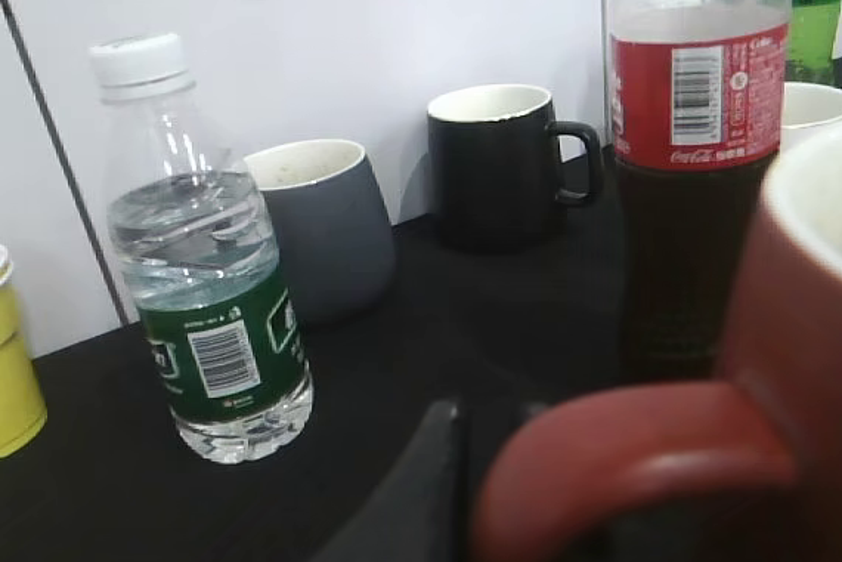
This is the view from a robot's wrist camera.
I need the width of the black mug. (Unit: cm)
10.3

